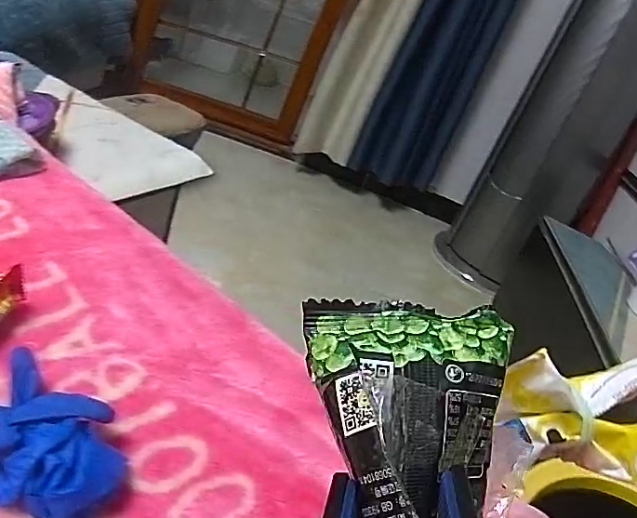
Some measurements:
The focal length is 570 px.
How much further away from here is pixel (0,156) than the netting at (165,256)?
No netting in view, so I can't say.
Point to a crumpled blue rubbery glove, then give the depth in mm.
(45,450), 195 mm
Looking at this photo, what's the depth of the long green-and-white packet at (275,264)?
I can't see the long green-and-white packet here.
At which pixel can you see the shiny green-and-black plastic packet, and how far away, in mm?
(407,418), 111 mm
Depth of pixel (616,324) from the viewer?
That's 926 mm.
